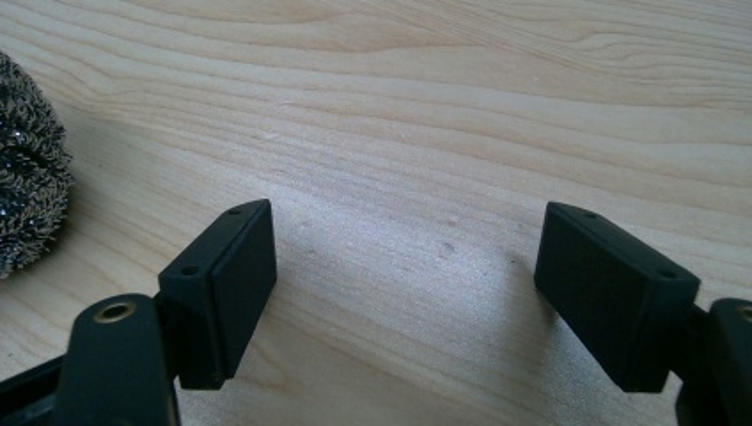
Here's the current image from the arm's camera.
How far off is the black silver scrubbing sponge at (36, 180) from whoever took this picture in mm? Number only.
92
